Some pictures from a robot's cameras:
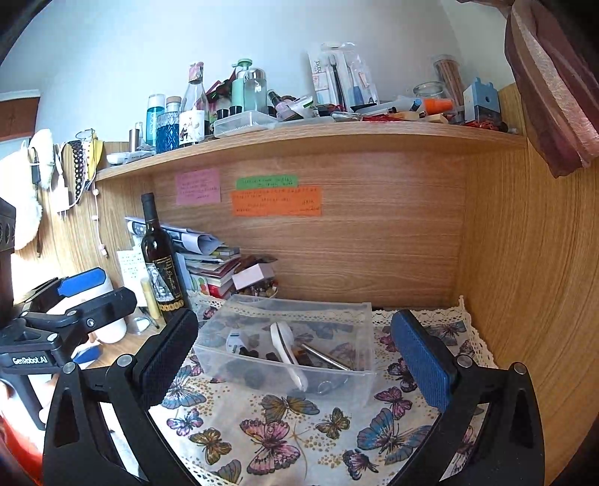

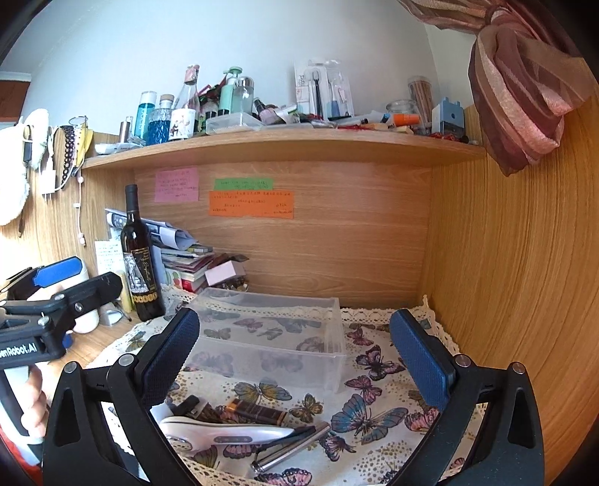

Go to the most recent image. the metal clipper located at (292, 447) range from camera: 0.186 m
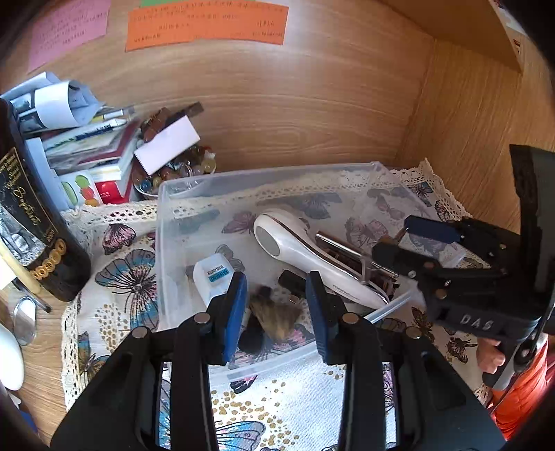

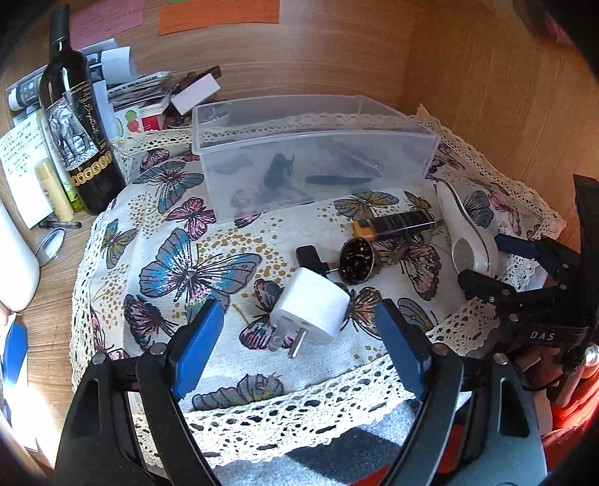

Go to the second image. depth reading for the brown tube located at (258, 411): 0.223 m
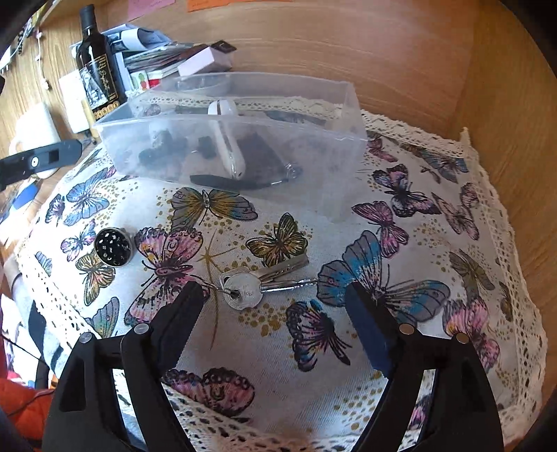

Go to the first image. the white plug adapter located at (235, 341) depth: 0.349 m
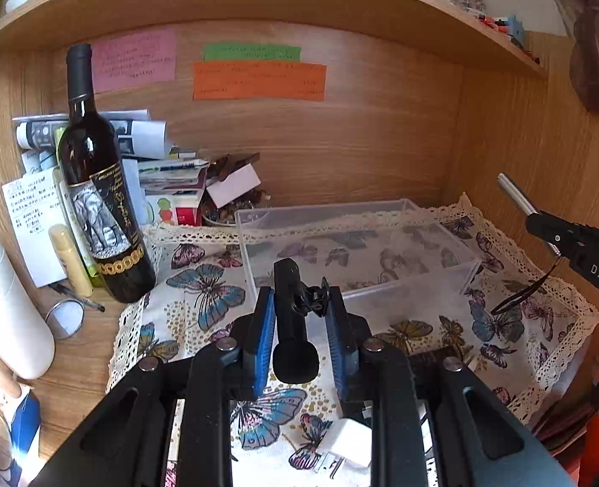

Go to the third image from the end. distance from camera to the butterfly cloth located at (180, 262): 0.162 m
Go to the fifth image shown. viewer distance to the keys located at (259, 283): 0.133 m
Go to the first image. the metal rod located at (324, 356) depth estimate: 0.335 m
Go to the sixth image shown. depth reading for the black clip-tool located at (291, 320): 0.112 m
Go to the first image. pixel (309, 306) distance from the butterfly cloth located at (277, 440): 0.236 m
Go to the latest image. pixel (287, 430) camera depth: 0.167 m
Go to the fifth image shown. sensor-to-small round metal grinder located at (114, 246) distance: 0.133 m
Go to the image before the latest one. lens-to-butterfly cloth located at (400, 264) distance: 0.140 m
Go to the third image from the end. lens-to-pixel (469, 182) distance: 0.261 m
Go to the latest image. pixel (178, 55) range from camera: 0.272 m
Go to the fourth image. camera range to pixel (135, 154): 0.243 m
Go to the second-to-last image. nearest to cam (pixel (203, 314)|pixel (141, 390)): pixel (141, 390)
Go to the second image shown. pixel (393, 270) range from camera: 0.505 m
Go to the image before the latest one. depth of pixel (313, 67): 0.287 m
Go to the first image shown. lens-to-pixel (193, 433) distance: 0.202 m
